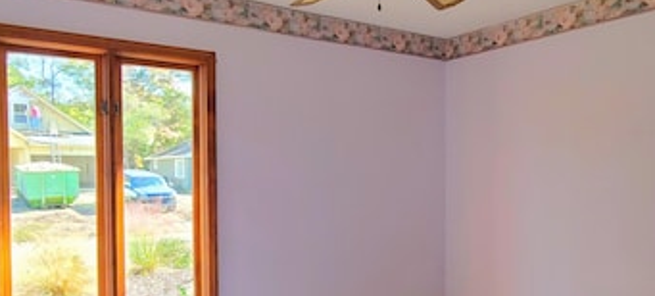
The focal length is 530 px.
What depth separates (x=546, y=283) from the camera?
340 centimetres

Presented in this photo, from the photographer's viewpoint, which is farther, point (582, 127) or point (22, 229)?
point (582, 127)

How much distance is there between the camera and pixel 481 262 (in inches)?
152

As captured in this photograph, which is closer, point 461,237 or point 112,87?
point 112,87

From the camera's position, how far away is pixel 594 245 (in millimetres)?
3150

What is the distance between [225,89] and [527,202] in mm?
2121

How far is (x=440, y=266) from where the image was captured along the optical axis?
4.12 meters

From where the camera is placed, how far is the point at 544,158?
346cm

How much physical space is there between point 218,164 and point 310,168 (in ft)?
2.08

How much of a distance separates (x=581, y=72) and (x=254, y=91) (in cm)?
200

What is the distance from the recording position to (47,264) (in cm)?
266

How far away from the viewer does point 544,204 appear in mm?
3445

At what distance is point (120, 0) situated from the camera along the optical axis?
9.31 ft

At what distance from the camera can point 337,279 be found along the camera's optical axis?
3559 millimetres

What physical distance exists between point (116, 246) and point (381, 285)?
186cm

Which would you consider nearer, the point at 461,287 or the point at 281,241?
the point at 281,241

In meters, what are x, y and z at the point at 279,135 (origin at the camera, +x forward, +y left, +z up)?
(3.34, 0.30, 0.07)

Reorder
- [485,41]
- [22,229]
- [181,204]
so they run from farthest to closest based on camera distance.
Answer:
[485,41]
[181,204]
[22,229]

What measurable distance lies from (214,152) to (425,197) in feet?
5.75

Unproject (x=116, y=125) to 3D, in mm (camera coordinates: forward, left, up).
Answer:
(2843, 1122, 110)

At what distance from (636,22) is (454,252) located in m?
2.00

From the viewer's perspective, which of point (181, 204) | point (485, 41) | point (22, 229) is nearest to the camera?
point (22, 229)

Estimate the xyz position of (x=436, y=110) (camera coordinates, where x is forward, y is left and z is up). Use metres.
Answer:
(4.16, -0.86, 0.28)
